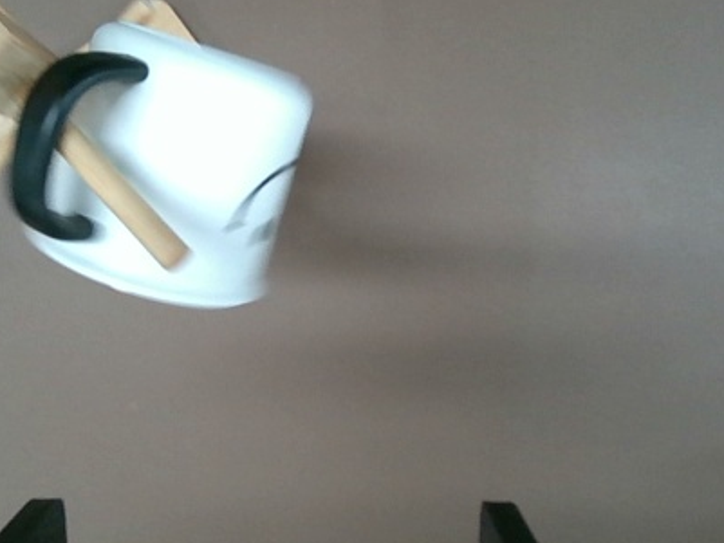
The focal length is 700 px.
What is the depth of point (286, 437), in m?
0.557
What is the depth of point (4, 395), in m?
0.535
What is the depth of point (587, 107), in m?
0.556
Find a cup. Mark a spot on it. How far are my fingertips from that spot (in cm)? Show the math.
Where the fingertips would meet: at (274, 538), depth ~ 16.4 cm
Cup: at (206, 136), depth ~ 24.8 cm
Ahead = object depth - fingertip depth = 24.8 - 16.4 = 8.4 cm
Right of the fingertips ~ -2.9 cm
Down from the fingertips ~ -11.1 cm
Total distance = sqrt(ahead**2 + right**2 + down**2) = sqrt(8.4**2 + (-2.9)**2 + (-11.1)**2) = 14.2 cm
